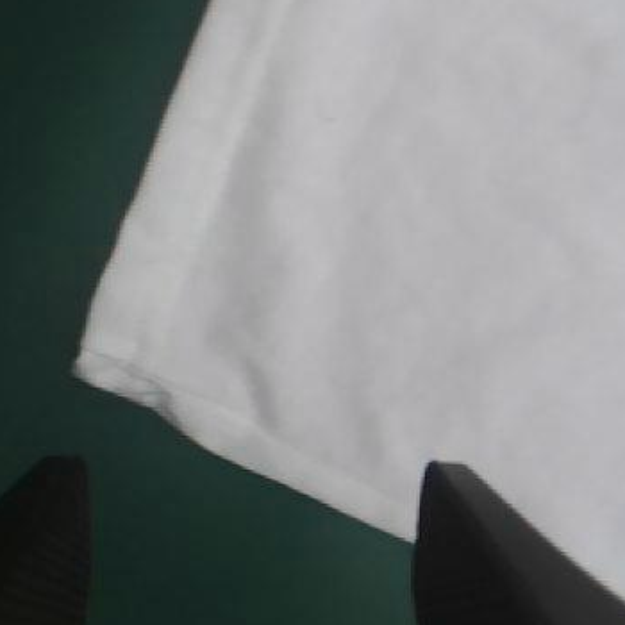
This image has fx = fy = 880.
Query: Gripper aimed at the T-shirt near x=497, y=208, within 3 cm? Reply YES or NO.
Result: NO.
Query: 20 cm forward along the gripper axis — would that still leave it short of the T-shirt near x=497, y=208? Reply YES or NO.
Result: NO.
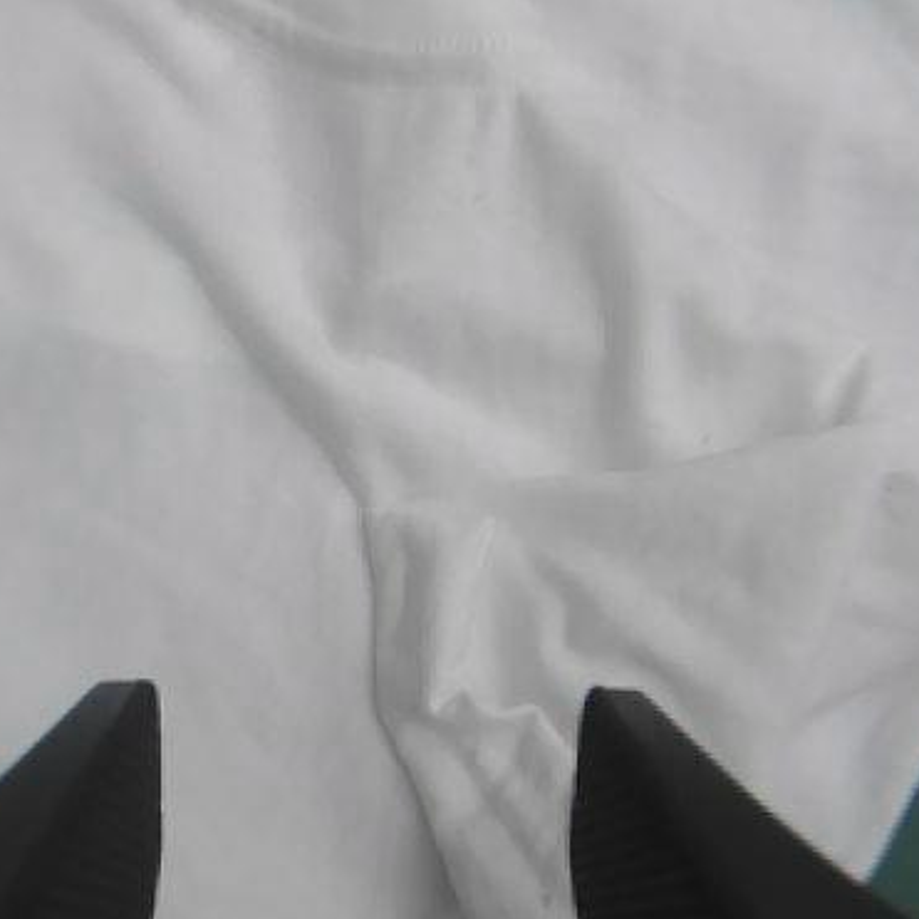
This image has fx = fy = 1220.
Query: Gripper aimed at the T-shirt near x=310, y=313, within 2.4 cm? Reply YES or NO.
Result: YES.
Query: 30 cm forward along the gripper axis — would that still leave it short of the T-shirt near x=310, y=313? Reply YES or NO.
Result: NO.
